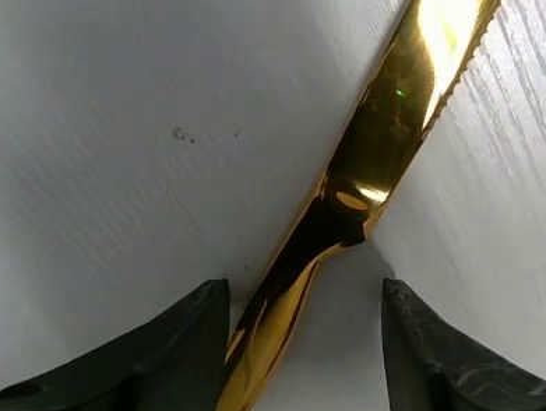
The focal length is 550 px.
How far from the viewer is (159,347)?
9.6cm

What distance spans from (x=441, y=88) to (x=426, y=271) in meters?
0.049

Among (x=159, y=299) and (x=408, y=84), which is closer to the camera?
(x=408, y=84)

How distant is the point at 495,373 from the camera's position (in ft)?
0.259

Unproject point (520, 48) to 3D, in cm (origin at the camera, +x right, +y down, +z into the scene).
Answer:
(5.6, -3.6, 12.0)

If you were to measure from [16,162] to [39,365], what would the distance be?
6.2 centimetres

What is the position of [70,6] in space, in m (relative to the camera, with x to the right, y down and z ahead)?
(-0.043, -0.043, 0.124)

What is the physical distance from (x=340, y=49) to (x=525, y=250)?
72 millimetres

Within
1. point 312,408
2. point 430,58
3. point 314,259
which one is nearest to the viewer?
point 430,58

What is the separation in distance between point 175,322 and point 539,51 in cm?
9.9

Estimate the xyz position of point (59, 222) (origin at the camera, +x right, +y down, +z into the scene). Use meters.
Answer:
(-0.054, 0.005, 0.145)

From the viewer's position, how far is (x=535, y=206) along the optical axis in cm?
13.5

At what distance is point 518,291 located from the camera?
145 mm

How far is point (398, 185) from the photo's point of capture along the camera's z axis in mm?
134

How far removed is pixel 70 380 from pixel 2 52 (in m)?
0.083

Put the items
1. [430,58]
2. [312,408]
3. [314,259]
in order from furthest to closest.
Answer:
[312,408], [314,259], [430,58]

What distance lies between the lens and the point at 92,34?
126 mm

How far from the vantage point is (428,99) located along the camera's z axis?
0.411 ft

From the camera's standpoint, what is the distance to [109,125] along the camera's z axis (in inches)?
5.27

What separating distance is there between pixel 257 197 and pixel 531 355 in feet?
0.306

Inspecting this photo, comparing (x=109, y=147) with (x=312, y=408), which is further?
(x=312, y=408)

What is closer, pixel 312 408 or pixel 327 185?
pixel 327 185

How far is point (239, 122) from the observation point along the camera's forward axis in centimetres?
13.2
